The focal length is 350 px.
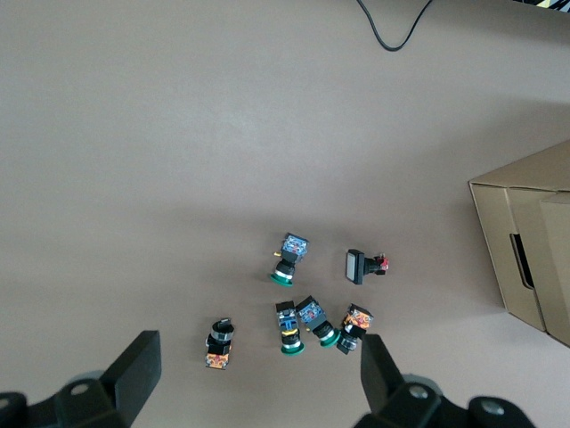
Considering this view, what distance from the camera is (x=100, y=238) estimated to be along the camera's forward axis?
528mm

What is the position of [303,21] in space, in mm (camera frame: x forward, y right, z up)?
(509, 24, 288)

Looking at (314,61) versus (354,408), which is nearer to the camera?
(314,61)

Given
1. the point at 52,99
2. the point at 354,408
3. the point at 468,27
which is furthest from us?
the point at 354,408

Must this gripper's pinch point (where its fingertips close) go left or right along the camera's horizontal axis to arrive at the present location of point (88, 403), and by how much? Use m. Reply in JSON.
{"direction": "left", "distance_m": 0.047}

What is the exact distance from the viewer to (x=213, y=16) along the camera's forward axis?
49.9 centimetres

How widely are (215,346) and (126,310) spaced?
0.154 metres

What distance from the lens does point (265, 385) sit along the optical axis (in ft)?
1.913

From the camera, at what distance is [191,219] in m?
0.535

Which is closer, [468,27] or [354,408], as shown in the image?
[468,27]

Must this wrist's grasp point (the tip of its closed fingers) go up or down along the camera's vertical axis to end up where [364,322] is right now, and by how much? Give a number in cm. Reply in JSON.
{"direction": "down", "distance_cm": 11.1}

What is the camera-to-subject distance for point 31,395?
1.814ft

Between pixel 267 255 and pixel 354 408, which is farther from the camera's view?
pixel 354 408

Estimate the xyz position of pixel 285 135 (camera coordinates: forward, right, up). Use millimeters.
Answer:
(530, -3, 122)

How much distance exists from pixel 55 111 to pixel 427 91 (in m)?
0.562

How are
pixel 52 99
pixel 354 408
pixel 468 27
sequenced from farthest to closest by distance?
pixel 354 408 > pixel 468 27 > pixel 52 99

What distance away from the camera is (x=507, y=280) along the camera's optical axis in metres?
0.557

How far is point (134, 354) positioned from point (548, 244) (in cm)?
48.8

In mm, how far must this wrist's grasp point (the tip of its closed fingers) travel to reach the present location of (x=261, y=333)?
429

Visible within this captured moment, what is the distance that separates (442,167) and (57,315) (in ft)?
2.156

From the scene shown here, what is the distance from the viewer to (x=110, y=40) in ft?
1.613

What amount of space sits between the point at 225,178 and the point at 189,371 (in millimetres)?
324

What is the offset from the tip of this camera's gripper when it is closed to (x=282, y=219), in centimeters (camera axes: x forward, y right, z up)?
(38.3, 0.4, 5.3)

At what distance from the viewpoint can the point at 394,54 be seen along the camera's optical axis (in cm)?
52.6

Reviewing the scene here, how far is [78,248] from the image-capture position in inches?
20.77

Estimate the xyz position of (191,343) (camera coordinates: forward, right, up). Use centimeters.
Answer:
(56.3, -15.8, -21.0)

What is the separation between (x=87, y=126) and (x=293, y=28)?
1.107ft
